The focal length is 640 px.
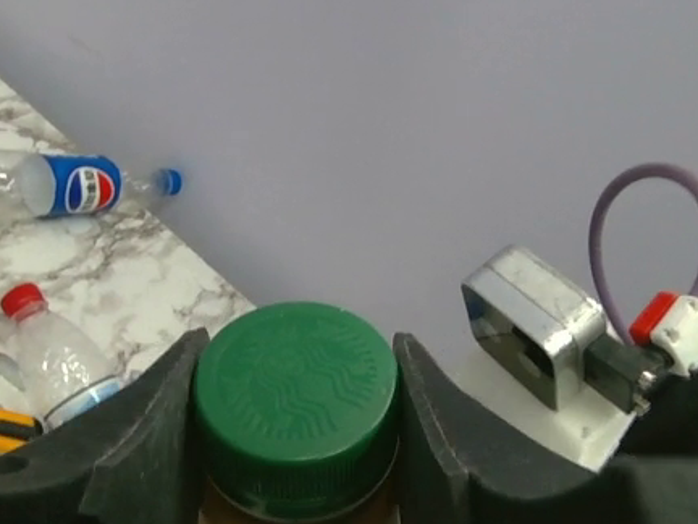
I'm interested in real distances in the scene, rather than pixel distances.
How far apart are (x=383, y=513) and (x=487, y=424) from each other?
43mm

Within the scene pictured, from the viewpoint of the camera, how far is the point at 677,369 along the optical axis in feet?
0.607

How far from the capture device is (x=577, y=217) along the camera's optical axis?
2.050 ft

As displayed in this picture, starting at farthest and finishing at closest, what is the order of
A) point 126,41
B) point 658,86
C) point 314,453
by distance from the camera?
point 126,41, point 658,86, point 314,453

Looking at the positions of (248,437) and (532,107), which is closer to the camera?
(248,437)

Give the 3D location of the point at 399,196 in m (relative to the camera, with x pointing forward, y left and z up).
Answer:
(0.664, -0.053, 0.068)

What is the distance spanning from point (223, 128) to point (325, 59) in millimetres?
139

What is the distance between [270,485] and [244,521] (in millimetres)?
16

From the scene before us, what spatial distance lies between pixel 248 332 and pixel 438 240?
566 mm

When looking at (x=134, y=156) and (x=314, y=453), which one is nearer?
(x=314, y=453)

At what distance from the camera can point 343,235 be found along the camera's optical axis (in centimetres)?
70.5

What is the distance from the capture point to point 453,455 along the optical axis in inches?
3.07

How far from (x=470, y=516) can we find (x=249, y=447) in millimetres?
53

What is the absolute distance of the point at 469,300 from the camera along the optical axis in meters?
0.213

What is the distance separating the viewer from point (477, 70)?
582mm

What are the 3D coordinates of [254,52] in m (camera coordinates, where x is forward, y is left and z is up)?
(0.628, 0.094, 0.208)

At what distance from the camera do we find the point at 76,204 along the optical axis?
0.597 metres

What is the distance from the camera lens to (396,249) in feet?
2.288

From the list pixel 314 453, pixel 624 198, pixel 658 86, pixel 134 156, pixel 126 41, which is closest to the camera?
pixel 314 453

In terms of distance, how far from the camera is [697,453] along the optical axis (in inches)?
9.08

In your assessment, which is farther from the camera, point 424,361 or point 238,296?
point 238,296

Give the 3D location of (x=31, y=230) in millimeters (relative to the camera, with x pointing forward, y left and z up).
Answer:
(586, 299, 30)

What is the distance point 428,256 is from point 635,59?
273mm
